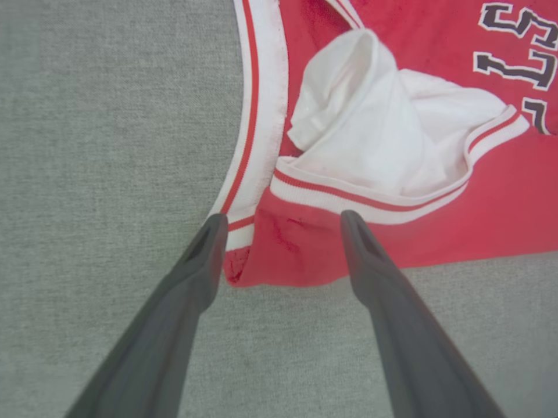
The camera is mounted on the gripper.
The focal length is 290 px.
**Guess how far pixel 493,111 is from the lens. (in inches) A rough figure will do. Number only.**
6

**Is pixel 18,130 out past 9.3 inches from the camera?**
No.

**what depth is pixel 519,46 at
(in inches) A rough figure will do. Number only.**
6

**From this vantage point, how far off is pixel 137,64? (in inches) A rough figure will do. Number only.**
6

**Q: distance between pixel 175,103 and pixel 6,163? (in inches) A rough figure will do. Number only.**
3

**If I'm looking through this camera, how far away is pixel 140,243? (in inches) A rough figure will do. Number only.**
6

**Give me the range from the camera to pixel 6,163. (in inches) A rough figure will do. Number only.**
5

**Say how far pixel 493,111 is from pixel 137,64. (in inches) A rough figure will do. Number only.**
8

